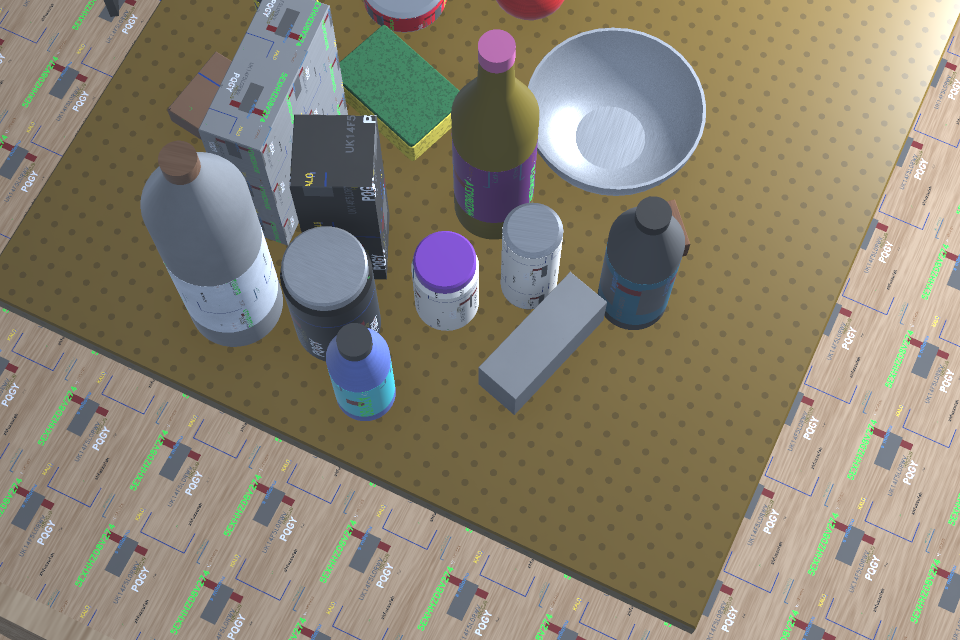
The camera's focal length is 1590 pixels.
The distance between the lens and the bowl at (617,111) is 5.1 ft.
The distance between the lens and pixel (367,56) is 5.1 ft.
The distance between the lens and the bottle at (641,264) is 4.4 ft.
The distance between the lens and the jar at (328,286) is 4.4 ft.
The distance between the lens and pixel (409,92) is 5.0 ft.
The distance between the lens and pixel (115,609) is 7.3 ft.
